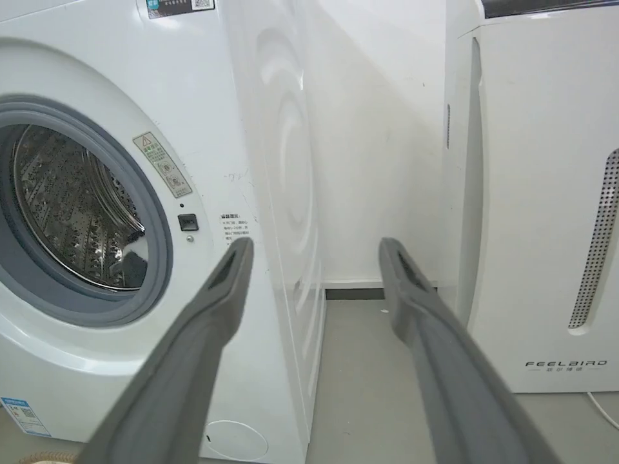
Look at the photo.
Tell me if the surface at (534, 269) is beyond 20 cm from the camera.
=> Yes
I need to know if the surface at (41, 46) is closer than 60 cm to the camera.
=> Yes
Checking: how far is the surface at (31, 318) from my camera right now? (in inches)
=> The camera is 20.4 in from the surface at (31, 318).
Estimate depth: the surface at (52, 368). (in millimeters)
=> The surface at (52, 368) sits about 530 mm away.
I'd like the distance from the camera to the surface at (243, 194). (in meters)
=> That's 0.351 m.
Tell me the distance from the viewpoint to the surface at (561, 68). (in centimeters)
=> The depth is 38.9 cm.
